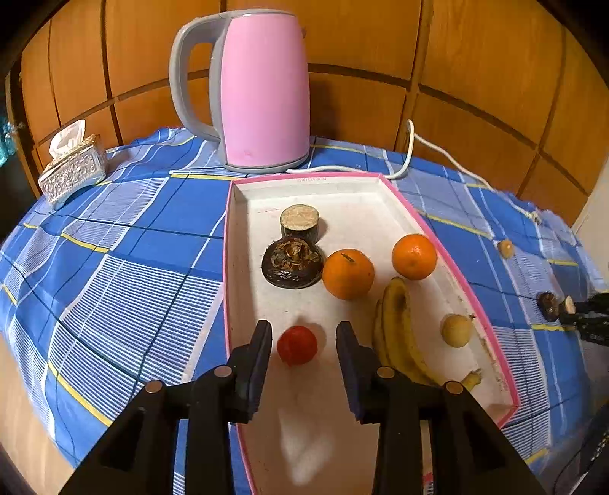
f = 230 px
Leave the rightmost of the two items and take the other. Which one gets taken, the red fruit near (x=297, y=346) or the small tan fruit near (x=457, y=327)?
The red fruit

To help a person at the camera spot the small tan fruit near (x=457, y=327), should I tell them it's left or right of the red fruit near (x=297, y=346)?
Right

